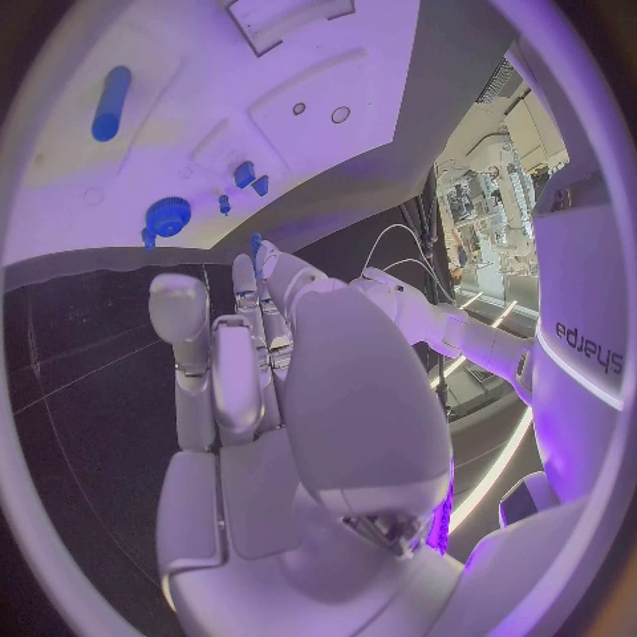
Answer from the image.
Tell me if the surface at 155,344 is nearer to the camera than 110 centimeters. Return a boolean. true
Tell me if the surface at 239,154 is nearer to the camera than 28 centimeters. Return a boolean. true
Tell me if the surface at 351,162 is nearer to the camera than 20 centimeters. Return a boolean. false
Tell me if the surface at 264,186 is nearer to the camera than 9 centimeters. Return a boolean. false
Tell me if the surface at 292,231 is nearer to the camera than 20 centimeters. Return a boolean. false
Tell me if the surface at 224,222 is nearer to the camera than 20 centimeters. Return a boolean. false
